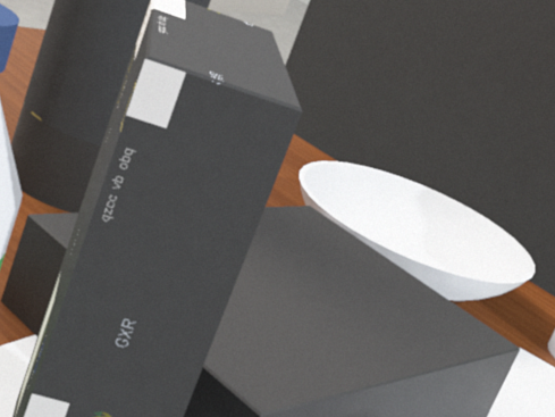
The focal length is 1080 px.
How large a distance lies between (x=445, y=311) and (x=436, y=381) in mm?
64

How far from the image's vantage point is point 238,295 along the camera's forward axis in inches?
17.45

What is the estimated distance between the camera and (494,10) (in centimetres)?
99.2

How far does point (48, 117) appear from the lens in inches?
21.88

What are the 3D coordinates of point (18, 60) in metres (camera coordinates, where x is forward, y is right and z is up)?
(0.781, -0.186, 0.106)

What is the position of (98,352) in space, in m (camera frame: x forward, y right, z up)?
(0.292, -0.048, -0.039)

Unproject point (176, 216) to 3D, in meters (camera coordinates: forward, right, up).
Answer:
(0.279, -0.026, -0.002)

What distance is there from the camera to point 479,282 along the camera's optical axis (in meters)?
0.598

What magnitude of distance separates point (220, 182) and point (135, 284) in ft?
0.118

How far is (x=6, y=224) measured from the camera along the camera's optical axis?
0.283 meters

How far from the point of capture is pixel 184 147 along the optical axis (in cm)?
27.2

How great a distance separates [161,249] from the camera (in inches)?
11.11

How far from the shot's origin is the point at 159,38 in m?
0.285

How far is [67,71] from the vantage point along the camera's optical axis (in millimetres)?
546
